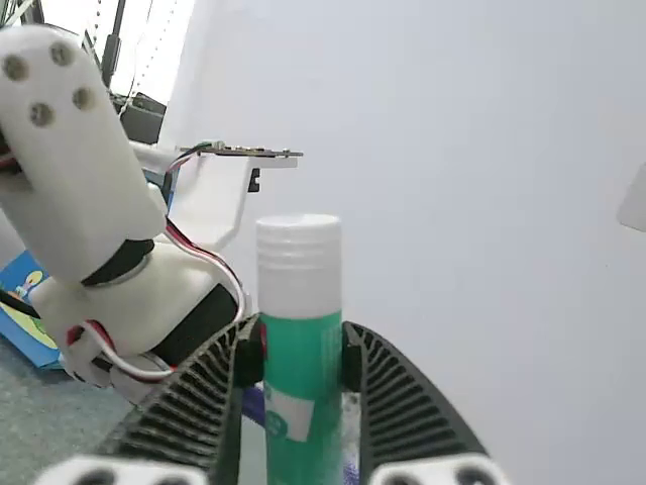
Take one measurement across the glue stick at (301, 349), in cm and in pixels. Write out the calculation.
Physical span ≈ 1.9 cm
Endpoints: (267, 350), (341, 349)
Span in pixels = √((341 - 267)² + (350 - 349)²) = 74 px
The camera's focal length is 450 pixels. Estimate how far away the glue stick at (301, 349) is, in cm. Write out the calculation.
Distance from the camera = focal length · physical span / span in pixels = 450 · 1.9 / 74 = 11.6 cm
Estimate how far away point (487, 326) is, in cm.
45.3
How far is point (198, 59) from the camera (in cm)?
66.2
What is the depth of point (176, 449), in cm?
7.8
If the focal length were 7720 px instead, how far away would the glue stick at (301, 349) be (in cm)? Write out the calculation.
Distance from the camera = focal length · physical span / span in pixels = 7720 · 1.9 / 74 = 198.2 cm
